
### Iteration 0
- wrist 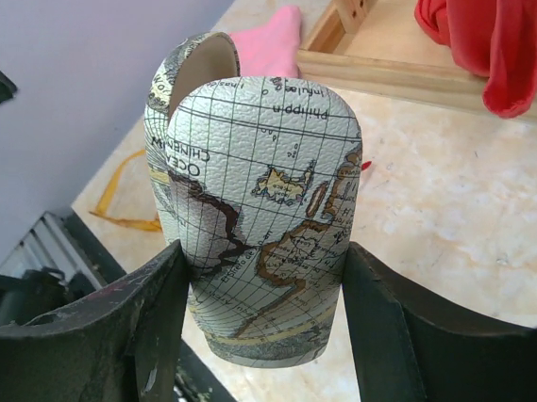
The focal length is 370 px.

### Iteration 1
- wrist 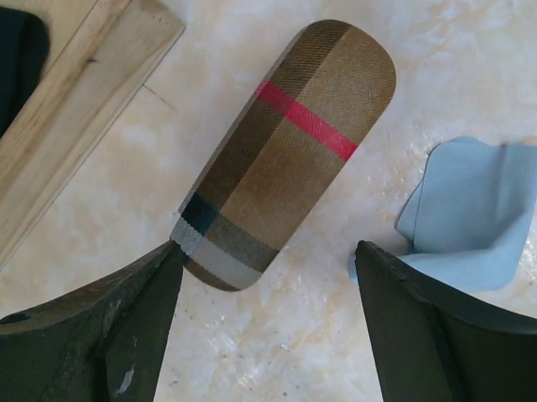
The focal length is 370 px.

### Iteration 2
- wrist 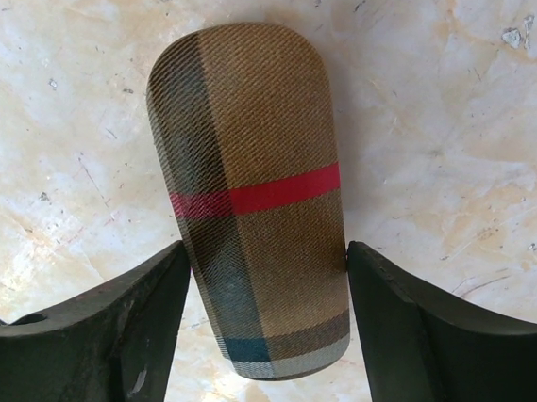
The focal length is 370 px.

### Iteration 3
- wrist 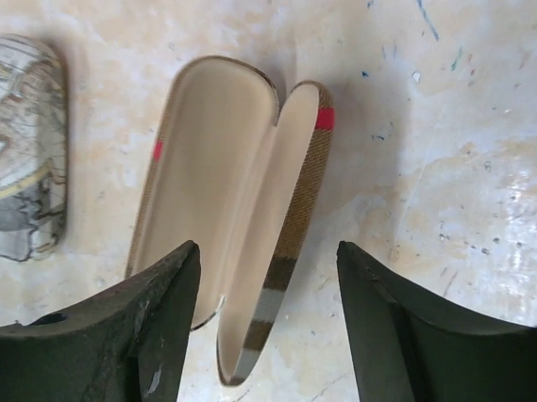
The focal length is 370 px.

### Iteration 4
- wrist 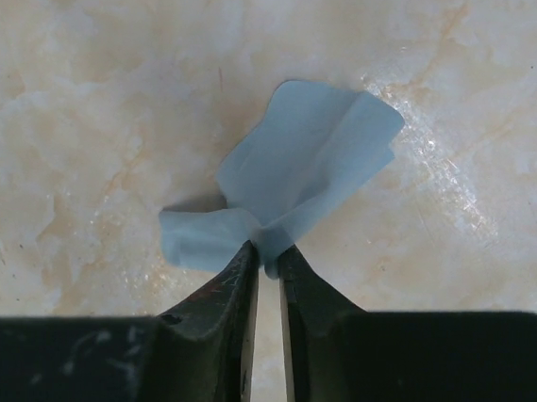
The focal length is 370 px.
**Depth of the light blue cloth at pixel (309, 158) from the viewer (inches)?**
6.2 inches

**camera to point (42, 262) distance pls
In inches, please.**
7.5 inches

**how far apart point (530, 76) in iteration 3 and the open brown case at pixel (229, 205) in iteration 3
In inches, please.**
6.7 inches

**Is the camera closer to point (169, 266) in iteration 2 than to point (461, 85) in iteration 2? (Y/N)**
Y

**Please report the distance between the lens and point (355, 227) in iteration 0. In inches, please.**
16.3 inches

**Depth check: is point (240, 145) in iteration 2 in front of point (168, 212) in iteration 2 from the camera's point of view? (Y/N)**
Y

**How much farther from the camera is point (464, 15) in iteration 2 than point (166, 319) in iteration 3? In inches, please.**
1.0 inches

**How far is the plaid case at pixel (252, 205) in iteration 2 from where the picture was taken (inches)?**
4.9 inches

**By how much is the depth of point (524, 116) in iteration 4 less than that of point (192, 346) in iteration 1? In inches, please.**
4.1 inches

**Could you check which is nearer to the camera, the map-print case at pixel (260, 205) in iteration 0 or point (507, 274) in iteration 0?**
the map-print case at pixel (260, 205) in iteration 0

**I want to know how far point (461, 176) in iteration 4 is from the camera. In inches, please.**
6.0 inches

